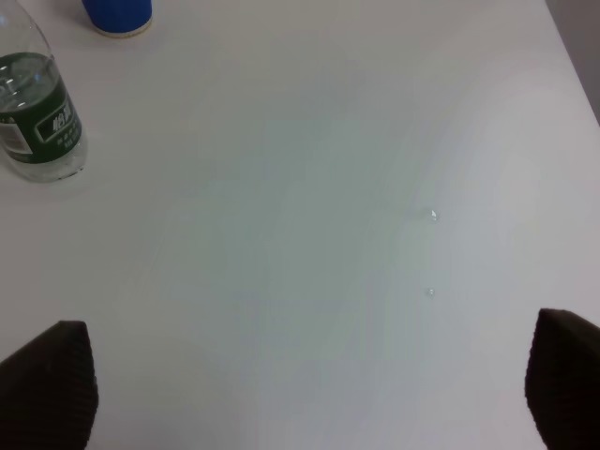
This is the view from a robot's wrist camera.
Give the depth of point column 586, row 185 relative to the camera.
about 45.4 cm
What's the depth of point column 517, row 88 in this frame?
about 51.8 cm
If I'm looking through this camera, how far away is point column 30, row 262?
about 39.7 cm
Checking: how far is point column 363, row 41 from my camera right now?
about 54.8 cm
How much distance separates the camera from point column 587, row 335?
about 10.4 cm
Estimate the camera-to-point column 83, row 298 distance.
about 38.2 cm
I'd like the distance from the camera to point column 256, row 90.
about 50.6 cm
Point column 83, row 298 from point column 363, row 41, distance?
about 34.9 cm
